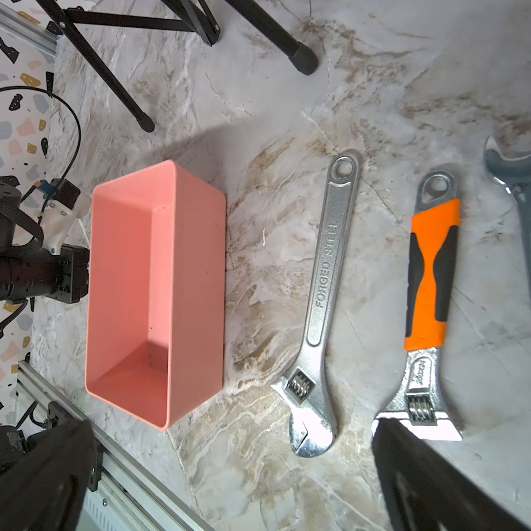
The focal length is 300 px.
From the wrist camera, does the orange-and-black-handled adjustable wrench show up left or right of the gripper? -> Right
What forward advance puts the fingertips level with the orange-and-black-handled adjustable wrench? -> 0.085m
